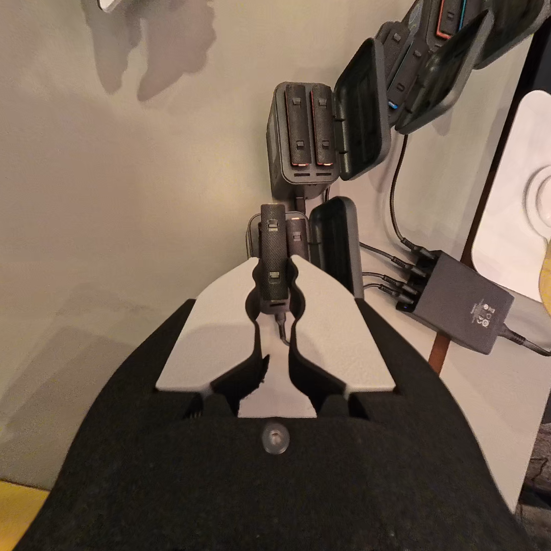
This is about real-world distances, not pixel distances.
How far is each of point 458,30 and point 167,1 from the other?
24.8 cm

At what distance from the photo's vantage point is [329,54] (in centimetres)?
22.8

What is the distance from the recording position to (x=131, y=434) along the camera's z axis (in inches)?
2.10

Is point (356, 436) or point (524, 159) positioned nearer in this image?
point (356, 436)

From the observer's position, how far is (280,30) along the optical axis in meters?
0.219

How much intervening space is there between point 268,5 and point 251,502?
34.2 centimetres

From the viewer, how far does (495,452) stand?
271 millimetres

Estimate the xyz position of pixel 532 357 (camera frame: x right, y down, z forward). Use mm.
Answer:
(308, 98, 277)

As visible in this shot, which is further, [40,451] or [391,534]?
[40,451]

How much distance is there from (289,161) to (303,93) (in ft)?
0.158

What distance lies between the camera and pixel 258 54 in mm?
216

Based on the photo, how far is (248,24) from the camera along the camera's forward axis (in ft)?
0.703

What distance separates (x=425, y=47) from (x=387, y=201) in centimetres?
11.9

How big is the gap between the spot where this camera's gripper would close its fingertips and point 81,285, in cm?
17.3

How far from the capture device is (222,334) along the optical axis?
7.9cm

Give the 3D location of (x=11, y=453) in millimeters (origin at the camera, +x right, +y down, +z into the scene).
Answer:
(-216, 146, 189)

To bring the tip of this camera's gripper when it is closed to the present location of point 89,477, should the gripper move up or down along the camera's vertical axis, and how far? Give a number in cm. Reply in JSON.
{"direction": "down", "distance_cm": 5.0}

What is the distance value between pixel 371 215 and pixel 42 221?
0.296 meters

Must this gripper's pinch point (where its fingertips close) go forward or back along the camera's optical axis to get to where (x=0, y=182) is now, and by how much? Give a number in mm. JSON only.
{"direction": "forward", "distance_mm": 41}

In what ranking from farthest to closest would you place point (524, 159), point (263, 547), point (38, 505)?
point (524, 159) > point (38, 505) > point (263, 547)

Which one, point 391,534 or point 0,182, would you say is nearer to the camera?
point 391,534

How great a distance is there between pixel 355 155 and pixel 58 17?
26.7cm

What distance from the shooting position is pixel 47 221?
0.191m

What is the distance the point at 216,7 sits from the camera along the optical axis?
20.9cm

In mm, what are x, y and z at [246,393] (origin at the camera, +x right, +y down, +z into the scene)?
(-9, 38, 75)

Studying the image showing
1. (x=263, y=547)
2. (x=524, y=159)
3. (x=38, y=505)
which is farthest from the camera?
(x=524, y=159)

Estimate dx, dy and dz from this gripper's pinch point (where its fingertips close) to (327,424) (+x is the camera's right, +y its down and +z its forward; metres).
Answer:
(0.011, 0.042, -0.093)
